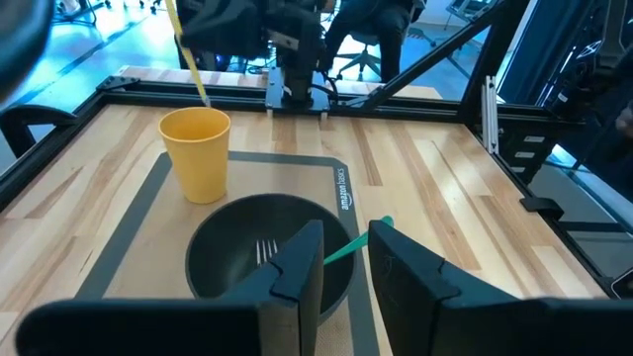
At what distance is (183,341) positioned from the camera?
0.119 ft

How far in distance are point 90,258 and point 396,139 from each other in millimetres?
507

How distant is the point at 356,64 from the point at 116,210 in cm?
302.4

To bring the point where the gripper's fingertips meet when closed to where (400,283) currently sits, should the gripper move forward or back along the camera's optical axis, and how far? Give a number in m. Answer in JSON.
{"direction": "back", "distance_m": 0.033}

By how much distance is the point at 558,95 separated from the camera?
71.2 cm

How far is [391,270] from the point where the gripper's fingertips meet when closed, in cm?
2.9

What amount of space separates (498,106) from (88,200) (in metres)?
0.792

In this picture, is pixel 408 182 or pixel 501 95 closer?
pixel 408 182

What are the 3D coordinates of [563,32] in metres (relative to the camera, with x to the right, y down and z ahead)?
(1.773, -1.080, 2.296)

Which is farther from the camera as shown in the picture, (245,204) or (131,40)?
(131,40)

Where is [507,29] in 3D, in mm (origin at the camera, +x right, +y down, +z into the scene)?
(339, -272, 568)

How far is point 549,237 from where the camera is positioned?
0.450 metres

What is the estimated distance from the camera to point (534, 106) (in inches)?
28.92

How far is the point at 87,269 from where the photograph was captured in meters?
0.340

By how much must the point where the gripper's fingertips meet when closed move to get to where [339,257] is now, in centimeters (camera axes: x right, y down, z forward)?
(1.0, 5.4, 19.5)

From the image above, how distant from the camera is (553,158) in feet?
7.480

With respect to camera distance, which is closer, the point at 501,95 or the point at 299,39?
the point at 299,39

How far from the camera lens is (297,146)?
561 millimetres

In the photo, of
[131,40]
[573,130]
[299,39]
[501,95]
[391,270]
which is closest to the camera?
[391,270]

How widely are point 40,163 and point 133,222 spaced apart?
192mm

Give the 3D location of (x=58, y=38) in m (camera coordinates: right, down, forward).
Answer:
(-2.480, -1.364, 3.022)

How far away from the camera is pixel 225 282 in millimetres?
326

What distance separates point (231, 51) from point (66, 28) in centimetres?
410.3

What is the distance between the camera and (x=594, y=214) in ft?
6.021

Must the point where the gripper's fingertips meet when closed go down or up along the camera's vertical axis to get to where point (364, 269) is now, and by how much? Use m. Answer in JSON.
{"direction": "down", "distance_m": 0.085}

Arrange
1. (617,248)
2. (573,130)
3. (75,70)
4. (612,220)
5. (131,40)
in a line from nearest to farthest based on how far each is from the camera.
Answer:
(573,130) → (617,248) → (612,220) → (75,70) → (131,40)

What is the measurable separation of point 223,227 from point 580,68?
2.534 ft
